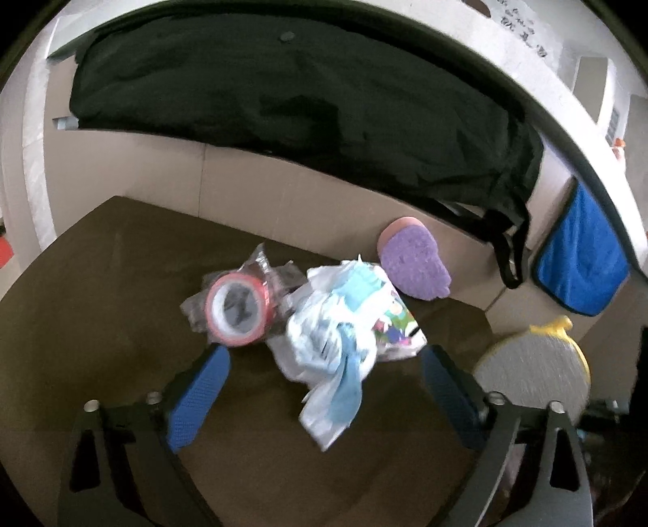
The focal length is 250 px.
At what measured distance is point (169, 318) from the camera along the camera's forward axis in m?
0.17

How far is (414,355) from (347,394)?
11.6 centimetres

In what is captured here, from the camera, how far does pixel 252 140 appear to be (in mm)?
219

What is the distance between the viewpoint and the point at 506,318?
1.107 feet

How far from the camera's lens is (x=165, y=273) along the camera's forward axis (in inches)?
8.00

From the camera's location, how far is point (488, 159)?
20.0 cm

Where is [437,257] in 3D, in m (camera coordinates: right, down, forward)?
(0.126, -0.020, 0.263)

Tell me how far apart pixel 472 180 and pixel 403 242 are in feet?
0.34

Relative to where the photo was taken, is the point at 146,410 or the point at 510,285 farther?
the point at 510,285

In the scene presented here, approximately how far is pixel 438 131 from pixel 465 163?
0.05 m

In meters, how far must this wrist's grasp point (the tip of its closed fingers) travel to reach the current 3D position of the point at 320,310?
0.02

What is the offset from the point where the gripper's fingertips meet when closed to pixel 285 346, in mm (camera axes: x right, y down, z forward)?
(-29, 17, 44)

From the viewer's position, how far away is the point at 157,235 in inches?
9.24

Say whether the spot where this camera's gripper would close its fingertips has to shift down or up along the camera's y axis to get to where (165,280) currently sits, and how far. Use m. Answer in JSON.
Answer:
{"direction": "up", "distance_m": 0.030}

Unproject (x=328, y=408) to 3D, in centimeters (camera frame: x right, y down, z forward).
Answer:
(0.2, 8.3, 13.9)

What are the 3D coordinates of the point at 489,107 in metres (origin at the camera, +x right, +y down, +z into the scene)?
(0.167, -0.171, 0.171)

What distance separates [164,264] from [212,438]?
0.554 ft

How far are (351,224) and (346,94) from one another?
0.472 feet

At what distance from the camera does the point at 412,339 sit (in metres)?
0.21

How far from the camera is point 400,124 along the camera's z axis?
19.6 cm

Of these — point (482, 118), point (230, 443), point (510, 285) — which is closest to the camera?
point (230, 443)

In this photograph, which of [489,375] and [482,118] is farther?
[482,118]

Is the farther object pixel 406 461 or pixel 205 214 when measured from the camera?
pixel 205 214

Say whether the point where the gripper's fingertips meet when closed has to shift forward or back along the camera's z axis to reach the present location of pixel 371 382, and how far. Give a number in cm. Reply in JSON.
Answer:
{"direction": "forward", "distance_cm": 6.0}

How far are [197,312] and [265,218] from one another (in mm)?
153

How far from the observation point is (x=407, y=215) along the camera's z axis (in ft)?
0.87

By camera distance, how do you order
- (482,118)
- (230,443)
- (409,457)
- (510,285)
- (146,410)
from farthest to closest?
(510,285) > (482,118) > (409,457) > (230,443) > (146,410)
